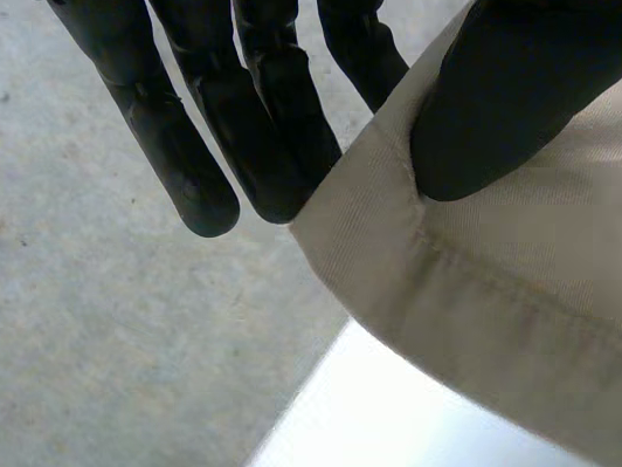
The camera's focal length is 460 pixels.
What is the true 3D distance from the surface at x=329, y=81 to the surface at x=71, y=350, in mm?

467 mm

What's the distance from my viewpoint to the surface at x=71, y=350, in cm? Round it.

53 cm

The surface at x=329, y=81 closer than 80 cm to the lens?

yes

